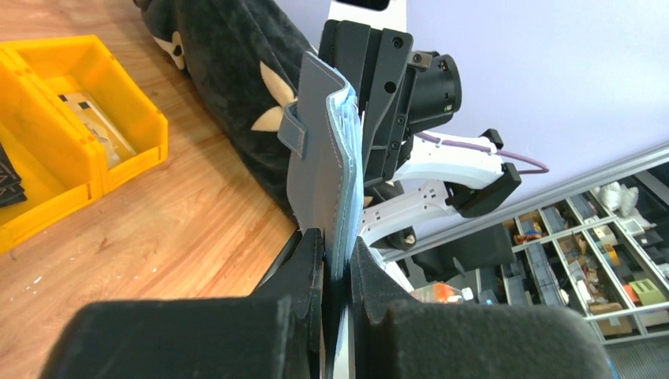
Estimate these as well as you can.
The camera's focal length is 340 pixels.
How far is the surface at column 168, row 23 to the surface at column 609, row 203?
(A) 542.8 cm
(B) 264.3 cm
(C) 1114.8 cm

(A)

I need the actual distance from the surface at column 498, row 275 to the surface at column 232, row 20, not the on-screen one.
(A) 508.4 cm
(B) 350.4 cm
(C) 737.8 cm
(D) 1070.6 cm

(A)

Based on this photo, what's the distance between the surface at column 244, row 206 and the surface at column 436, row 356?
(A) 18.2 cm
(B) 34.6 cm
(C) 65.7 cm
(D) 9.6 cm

(C)

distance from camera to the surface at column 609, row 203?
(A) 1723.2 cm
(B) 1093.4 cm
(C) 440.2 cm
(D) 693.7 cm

(C)

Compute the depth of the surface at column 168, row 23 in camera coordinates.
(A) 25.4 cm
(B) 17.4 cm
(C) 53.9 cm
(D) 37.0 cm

(C)

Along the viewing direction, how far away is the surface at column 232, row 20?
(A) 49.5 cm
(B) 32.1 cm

(A)

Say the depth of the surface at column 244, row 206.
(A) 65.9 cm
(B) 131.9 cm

(A)

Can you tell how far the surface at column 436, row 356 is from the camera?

3.1 cm

